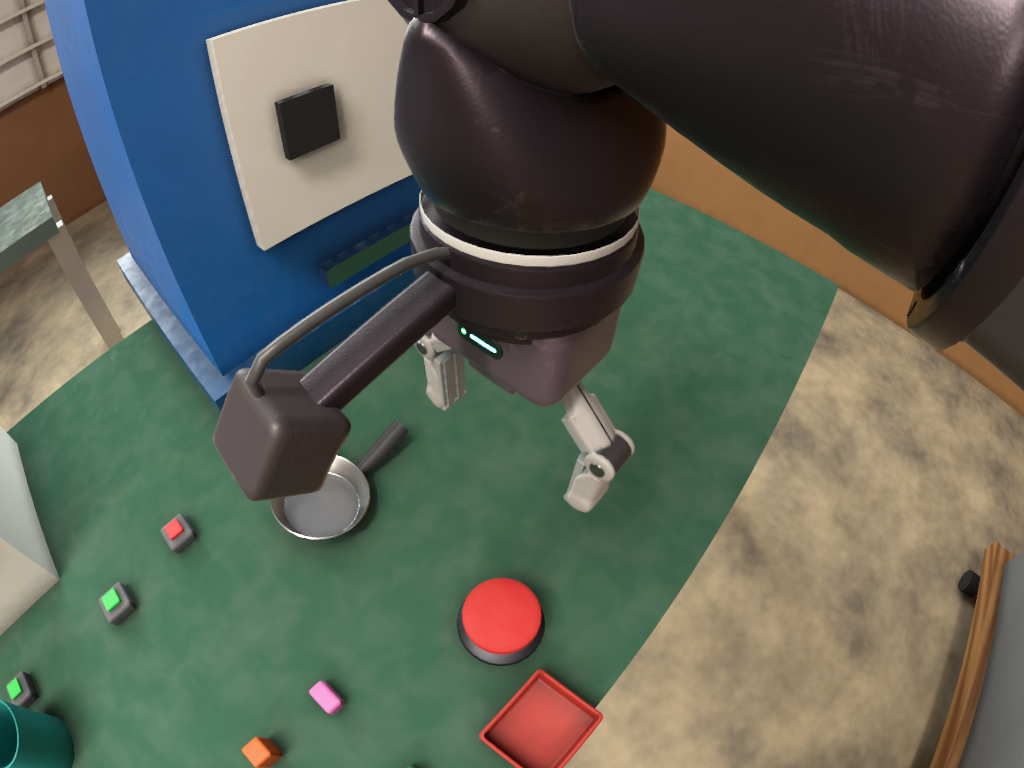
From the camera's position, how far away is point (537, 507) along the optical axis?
0.585 metres

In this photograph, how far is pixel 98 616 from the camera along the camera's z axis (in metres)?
0.440

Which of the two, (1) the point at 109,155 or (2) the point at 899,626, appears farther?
(2) the point at 899,626

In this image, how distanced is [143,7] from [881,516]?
2095mm

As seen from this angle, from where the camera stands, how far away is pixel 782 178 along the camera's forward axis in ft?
0.201

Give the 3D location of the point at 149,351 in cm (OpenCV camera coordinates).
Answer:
(-60.0, -5.4, 71.6)

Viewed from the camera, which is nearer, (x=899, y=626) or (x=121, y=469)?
(x=121, y=469)

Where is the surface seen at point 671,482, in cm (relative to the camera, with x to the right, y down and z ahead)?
(19.6, 12.1, 61.2)

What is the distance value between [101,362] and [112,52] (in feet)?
1.914

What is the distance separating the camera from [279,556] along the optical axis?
524 millimetres

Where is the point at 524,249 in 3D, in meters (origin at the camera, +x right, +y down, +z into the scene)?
(0.003, -0.034, 0.128)

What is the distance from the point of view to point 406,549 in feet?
1.782

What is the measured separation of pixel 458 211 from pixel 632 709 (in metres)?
1.304

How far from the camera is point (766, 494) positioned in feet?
4.844

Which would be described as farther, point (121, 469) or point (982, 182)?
point (121, 469)

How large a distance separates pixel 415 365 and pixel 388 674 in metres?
0.412

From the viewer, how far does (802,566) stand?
131.5 centimetres

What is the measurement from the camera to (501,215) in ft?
0.364

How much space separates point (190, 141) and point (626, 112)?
0.510m

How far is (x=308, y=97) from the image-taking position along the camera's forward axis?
0.476 metres

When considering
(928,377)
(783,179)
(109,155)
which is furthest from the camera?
(928,377)

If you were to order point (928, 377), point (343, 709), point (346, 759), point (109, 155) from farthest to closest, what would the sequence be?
point (928, 377), point (109, 155), point (343, 709), point (346, 759)

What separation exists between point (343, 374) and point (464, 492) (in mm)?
491
